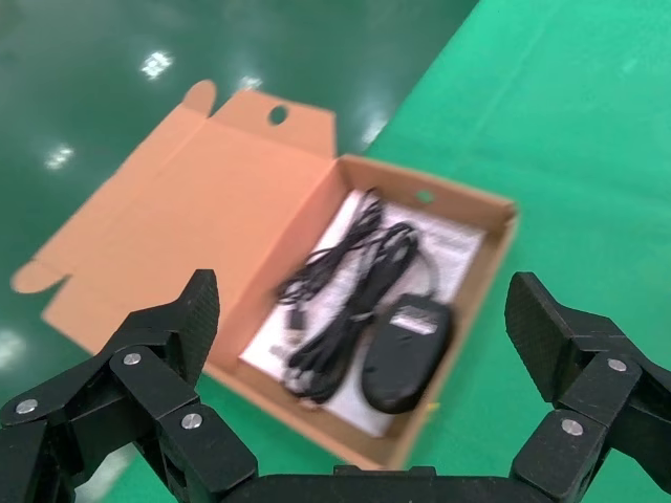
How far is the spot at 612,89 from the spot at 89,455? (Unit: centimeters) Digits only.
51.6
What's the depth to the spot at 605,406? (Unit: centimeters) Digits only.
9.0
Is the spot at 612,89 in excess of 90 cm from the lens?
no
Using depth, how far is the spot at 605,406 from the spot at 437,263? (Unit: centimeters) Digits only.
31.5
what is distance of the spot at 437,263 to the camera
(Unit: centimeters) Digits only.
40.2
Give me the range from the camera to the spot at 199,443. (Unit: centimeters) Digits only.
8.1
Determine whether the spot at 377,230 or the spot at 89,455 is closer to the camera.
spot at 89,455
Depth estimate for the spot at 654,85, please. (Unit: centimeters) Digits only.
43.4
